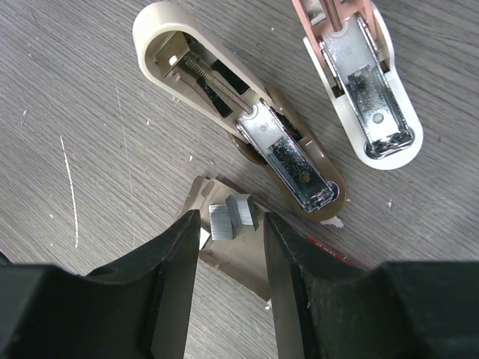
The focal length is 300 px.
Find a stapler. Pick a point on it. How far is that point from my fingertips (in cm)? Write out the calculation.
Where the fingertips would meet: at (231, 218), depth ~ 14.9 cm
Stapler: at (183, 70), depth ~ 10.7 cm
Forward = object depth - fingertip depth = 10.7 - 14.9 = -4.2 cm
Right of the fingertips ~ -1.7 cm
Down from the fingertips ~ -5.9 cm
Total distance = sqrt(forward**2 + right**2 + down**2) = sqrt((-4.2)**2 + (-1.7)**2 + (-5.9)**2) = 7.4 cm
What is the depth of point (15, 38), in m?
0.200
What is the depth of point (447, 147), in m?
0.123
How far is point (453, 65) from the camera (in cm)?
11.8
